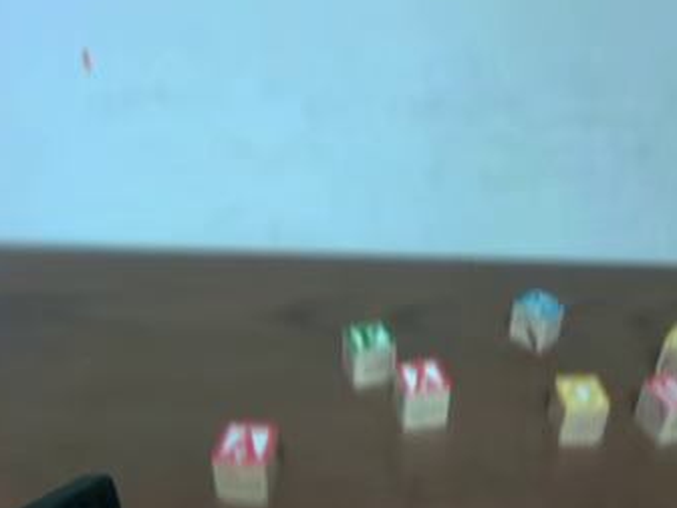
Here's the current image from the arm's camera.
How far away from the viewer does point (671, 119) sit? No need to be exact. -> ~541 millimetres.
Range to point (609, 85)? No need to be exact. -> ~533 millimetres.
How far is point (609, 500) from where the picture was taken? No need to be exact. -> ~362 millimetres.
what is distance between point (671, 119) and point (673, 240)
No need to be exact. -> ~122 millimetres.
